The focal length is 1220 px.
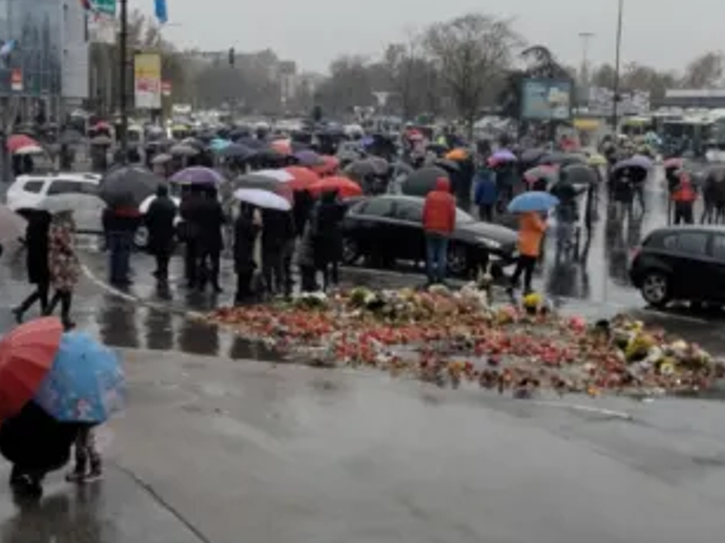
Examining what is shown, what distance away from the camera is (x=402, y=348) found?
48.2ft

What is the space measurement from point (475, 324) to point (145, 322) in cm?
448

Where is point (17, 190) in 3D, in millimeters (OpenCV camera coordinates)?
(-7589, -1797, 26863)

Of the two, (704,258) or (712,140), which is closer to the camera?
(704,258)

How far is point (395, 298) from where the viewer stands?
642 inches

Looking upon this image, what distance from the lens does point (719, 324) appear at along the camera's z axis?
18.0m

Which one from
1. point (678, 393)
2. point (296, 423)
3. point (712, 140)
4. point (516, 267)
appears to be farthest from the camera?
point (712, 140)

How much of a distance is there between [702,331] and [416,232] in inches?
268

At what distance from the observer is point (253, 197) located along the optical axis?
18.0 metres

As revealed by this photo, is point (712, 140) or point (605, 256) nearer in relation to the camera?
point (605, 256)

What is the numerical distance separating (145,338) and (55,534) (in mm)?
7609

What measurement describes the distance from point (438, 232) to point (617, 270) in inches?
236

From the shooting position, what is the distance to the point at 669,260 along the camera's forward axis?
18950mm

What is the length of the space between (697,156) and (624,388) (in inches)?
2474

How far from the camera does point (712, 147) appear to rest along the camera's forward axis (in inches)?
2745

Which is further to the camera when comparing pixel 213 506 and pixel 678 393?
pixel 678 393

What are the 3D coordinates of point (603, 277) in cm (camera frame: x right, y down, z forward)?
(458, 11, 2314)

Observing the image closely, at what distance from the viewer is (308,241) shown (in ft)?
63.3

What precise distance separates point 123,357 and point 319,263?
572 centimetres

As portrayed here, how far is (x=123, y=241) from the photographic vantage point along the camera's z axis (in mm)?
19843

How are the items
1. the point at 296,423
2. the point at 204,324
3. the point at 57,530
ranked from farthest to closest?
the point at 204,324
the point at 296,423
the point at 57,530

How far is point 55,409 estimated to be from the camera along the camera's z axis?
8.07 m

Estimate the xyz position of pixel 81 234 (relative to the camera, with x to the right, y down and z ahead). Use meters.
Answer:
(-6.15, -0.80, 26.72)
